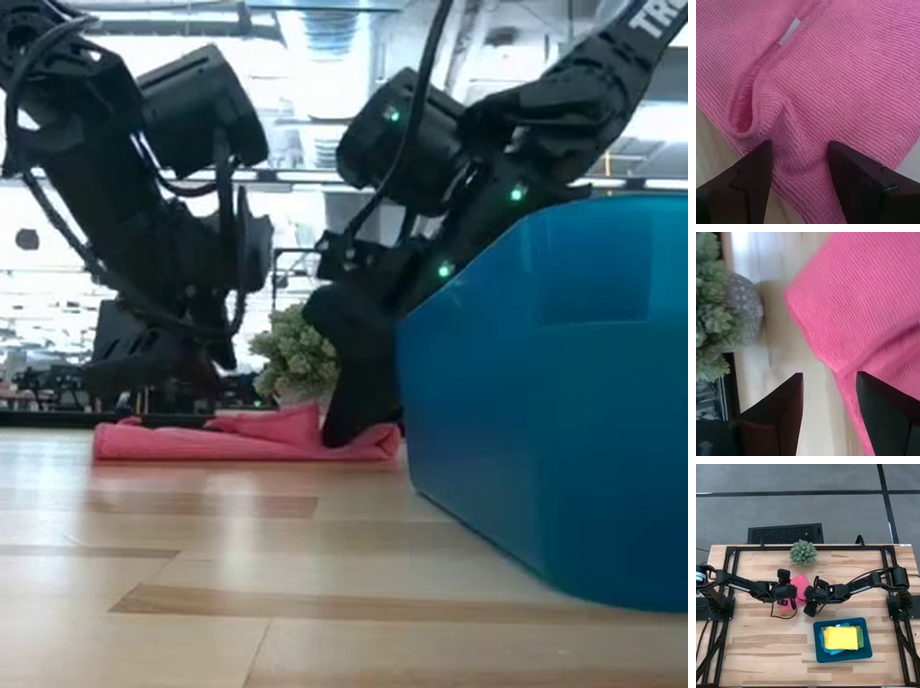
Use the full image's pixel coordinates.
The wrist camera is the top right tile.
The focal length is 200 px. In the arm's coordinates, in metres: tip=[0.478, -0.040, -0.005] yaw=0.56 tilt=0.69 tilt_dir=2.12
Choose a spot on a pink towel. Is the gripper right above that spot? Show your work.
Pink towel: pixel (843, 81)
Where the gripper would land: (801, 147)
Offset right in the picture ≈ 0.025 m
Offset up in the picture ≈ 0.038 m
Picture right, in the arm's axes = (cos(yaw), sin(yaw)) = (cos(0.56), sin(0.56)) = (0.847, 0.531)
Picture up, in the arm's axes = (-sin(yaw), cos(yaw)) = (-0.531, 0.847)
Move = offset right × picture right + offset up × picture up = 0.025 × (0.847, 0.531) + 0.038 × (-0.531, 0.847) = (0.001, 0.045) m
Target = tip + move = (0.478, -0.040) + (0.001, 0.045) = (0.479, 0.005) m
Distance to move = √(0.001² + 0.045²) = 0.045 m
Lined up (within 0.02 m)? 0.045 ≥ 0.02, so no
